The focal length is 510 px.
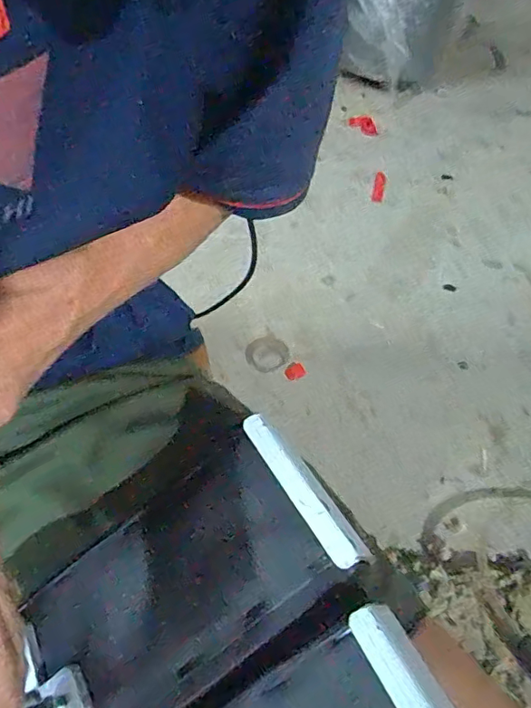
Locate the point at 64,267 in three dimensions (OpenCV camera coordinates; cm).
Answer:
(-9.5, -4.1, 24.0)

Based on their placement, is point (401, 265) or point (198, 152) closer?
point (198, 152)

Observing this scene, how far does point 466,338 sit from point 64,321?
0.665 metres

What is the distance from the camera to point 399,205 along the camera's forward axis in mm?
1005

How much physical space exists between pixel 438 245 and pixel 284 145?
29.71 inches

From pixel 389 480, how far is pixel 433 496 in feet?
0.174

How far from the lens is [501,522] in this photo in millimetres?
564

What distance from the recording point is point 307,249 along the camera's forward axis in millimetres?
886

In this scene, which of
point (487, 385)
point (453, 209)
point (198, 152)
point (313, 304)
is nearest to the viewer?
point (198, 152)

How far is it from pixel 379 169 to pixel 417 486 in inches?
29.42

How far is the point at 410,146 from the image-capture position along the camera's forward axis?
1.180 meters

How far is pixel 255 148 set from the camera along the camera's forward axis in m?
0.260

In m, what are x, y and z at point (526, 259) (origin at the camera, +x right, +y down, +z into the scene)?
(0.463, -0.168, 0.904)

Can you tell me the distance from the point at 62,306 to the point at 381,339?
0.587 m

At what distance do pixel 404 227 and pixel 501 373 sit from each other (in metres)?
0.376

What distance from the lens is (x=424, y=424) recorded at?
667mm

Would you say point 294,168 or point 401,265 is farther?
point 401,265

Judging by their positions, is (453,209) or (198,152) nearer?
(198,152)

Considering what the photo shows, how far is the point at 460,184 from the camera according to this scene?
41.95 inches

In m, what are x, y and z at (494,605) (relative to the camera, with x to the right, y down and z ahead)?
(0.215, 0.237, 0.478)

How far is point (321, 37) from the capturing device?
0.705 feet

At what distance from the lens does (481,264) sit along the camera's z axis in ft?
2.916

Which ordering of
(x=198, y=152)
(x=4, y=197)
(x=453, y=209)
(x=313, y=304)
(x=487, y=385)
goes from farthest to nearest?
(x=453, y=209) > (x=313, y=304) > (x=487, y=385) > (x=198, y=152) > (x=4, y=197)
